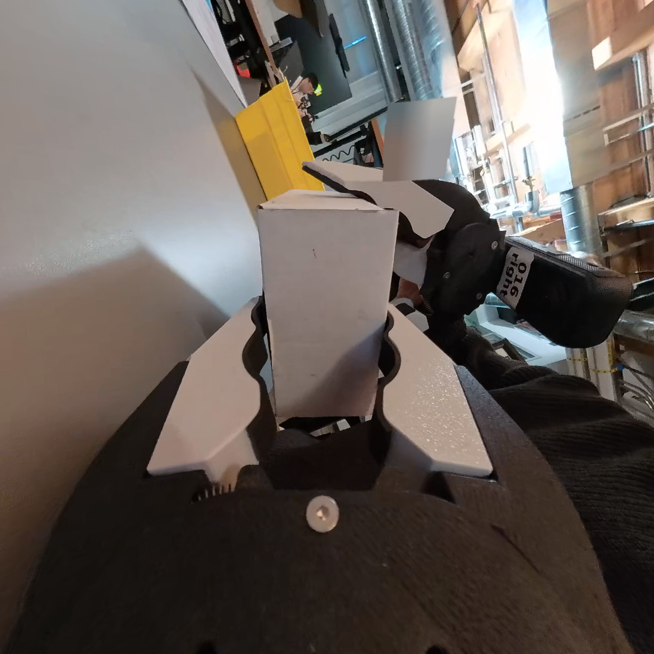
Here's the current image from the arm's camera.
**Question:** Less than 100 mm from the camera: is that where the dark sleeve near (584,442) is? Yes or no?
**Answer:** no

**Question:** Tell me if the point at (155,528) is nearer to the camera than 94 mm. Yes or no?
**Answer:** yes

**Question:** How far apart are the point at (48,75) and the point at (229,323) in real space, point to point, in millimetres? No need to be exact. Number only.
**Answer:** 150

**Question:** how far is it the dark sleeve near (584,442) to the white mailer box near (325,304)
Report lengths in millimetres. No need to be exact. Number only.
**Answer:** 293

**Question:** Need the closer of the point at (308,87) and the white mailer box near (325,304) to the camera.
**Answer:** white mailer box near (325,304)

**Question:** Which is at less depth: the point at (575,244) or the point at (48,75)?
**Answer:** point at (48,75)

